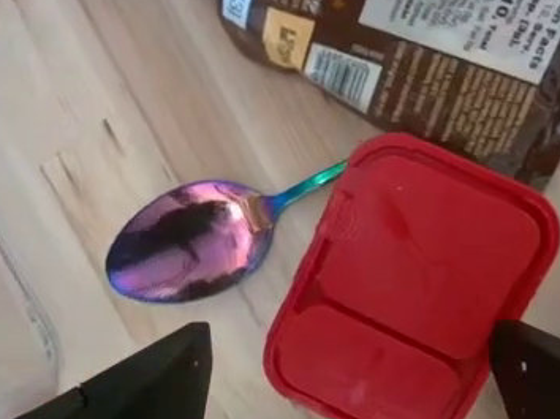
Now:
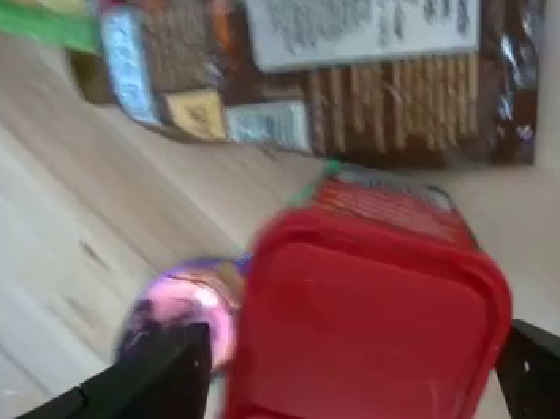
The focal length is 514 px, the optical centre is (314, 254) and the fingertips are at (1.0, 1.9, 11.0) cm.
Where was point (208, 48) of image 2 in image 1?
out of view
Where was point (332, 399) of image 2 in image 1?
[392, 297]
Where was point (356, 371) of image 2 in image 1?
[420, 277]
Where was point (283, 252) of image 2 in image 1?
[380, 159]
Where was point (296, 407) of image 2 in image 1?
[358, 302]
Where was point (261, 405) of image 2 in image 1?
[327, 295]
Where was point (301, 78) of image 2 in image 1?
[389, 45]
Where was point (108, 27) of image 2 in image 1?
out of view
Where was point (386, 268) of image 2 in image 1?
[467, 188]
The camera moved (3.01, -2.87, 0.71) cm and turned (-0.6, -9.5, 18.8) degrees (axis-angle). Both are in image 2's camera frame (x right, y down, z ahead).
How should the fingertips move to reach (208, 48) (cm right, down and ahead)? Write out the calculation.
Match in image 1: out of view, so can't triangulate
Estimated depth ≈ 14.4 cm
Right of the camera = (x - centre x) × depth / focal length = (208 - 314) × 14.4 / 514 = -3.0 cm
Down from the camera = (y - centre y) × depth / focal length = (48 - 254) × 14.4 / 514 = -5.8 cm
Offset = (right, down, depth) - fingertips = (-3.0, -5.8, 14.4) - (1.0, 1.9, 11.0) = (-4.0, -7.7, 3.4) cm
If I closed now, would that point be between the fingertips? no
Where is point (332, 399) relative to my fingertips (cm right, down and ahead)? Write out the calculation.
Match in image 1: (392, 297)
Lens distortion: small
With the camera's turn undone = (392, 297) rotated by (0.6, 9.5, -18.8) degrees = (490, 251)
Shift in x = 490 - 332 = 158 px
Pixels from centre = 490 - 314 = 176 px
Depth = (focal length × move right - pixels from centre × move ahead) / shift = (514 × 3.01 - 176 × 0.71) / 158 = (1547.14 - 124.96) / 158 = 1422.18 / 158 = 9.0 cm
Right of the camera = (x - centre x) × depth / focal length = (332 - 314) × 9.0 / 514 = 0.3 cm
Down from the camera = (y - centre y) × depth / focal length = (399 - 254) × 9.0 / 514 = 2.5 cm
Offset = (right, down, depth) - fingertips = (0.3, 2.5, 9.0) - (1.0, 1.9, 11.0) = (-0.7, 0.6, -2.0) cm
If I closed now, would that point be between the fingertips? yes
